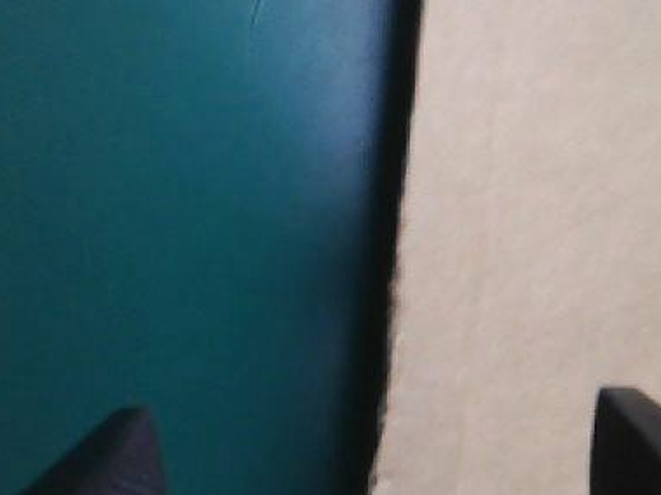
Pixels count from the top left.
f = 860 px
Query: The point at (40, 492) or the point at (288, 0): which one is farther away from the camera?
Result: The point at (288, 0)
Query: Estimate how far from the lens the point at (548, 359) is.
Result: Around 23 cm
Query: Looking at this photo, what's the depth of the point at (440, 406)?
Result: Around 23 cm
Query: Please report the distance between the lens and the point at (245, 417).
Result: Around 23 cm
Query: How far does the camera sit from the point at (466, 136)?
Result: Around 22 cm
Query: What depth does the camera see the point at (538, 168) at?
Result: Around 22 cm
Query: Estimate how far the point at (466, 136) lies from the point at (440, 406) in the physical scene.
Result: Around 7 cm
